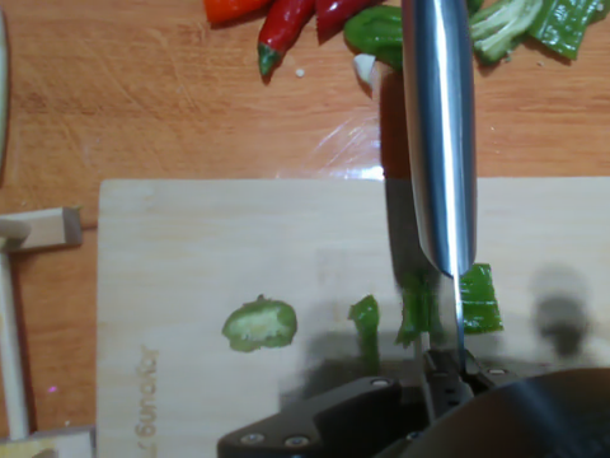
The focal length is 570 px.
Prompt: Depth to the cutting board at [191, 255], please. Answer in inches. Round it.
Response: 12

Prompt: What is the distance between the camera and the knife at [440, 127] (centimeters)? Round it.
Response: 18

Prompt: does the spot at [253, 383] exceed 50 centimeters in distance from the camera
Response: No

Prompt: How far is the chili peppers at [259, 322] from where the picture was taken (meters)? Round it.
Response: 0.29

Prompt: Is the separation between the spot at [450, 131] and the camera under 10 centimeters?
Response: No

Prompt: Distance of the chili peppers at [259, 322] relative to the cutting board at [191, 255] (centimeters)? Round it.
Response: 5

